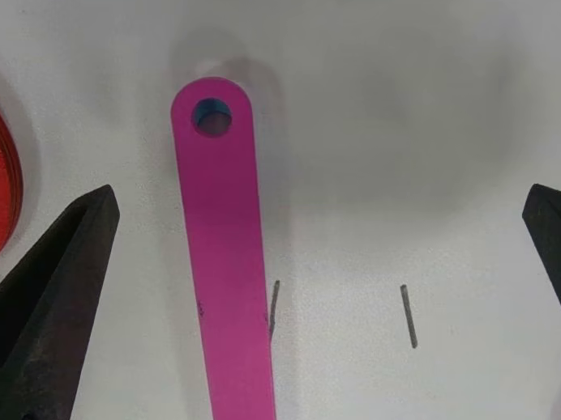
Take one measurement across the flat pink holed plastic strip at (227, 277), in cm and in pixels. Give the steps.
Real span ≈ 2.0 cm
Endpoints: (193, 282), (265, 273)
Span in pixels = √((265 - 193)² + (282 - 273)²) = 73 px
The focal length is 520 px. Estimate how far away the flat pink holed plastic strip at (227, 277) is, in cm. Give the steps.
Distance = focal length · real span / span in pixels = 520 · 2.0 / 73 = 14.2 cm
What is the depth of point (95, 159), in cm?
13.9
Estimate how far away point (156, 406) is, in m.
0.17
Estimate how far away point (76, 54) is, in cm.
12.8
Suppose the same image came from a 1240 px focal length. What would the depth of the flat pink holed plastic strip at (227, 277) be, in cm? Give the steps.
Distance = focal length · real span / span in pixels = 1240 · 2.0 / 73 = 34.0 cm
